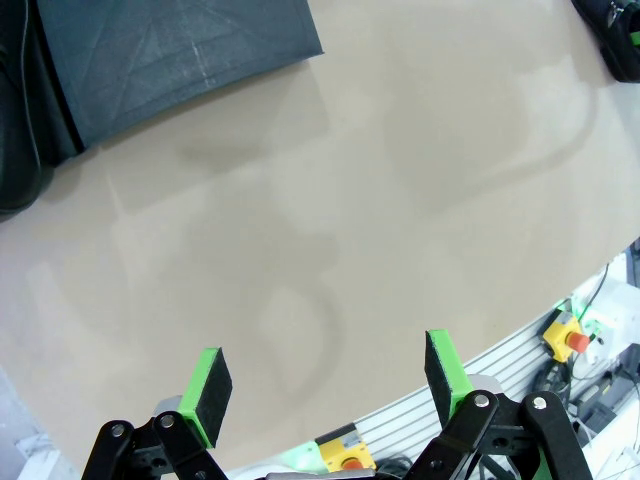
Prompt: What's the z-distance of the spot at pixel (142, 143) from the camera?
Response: 307 mm

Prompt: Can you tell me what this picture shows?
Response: A robot gripper with green-and-black fingertips hovers over a mostly bare beige surface, with dark items in the upper corners and yellow boxes with red buttons near the lower edge.

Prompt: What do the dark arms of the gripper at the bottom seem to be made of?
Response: Black metal or hard plastic

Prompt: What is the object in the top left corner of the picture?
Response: It is a dark, flat item with a fabric or leather-like look, possibly a bag or case lying open.

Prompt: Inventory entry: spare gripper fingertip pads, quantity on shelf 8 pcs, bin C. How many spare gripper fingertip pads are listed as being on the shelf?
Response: There are 8 pieces listed on the shelf.

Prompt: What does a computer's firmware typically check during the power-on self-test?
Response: Basic hardware, such as memory

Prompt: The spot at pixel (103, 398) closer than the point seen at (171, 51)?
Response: No

